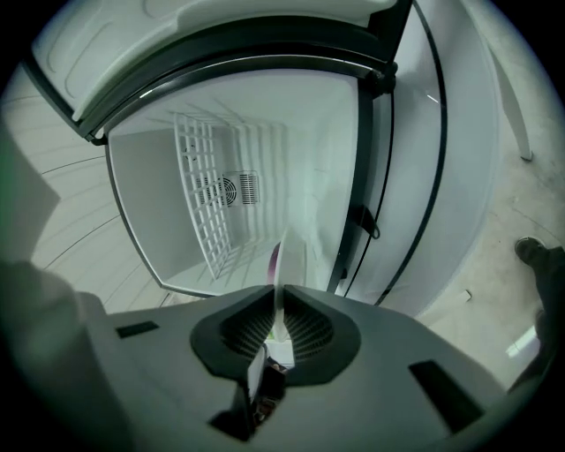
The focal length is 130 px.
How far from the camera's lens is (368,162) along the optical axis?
0.144m

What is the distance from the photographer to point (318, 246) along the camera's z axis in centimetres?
28.2

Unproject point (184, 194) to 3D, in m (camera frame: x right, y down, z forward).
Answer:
(-0.297, -0.086, 0.348)

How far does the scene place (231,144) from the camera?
320 millimetres

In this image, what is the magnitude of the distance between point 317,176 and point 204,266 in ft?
1.261

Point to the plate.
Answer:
(289, 252)

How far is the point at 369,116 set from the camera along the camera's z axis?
0.119 metres

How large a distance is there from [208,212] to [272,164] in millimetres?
206

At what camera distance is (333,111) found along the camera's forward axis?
16.1 centimetres

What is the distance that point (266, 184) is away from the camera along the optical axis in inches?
14.66

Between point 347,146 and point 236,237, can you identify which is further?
point 236,237

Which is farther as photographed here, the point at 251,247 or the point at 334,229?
the point at 251,247

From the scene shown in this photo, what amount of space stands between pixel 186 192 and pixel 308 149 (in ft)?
0.988

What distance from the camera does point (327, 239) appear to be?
23.8cm

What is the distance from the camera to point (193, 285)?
0.283 metres

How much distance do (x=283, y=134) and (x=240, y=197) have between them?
0.214 metres

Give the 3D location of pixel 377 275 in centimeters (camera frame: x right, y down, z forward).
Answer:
(14.5, 8.0, 17.0)

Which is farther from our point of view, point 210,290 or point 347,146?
point 210,290
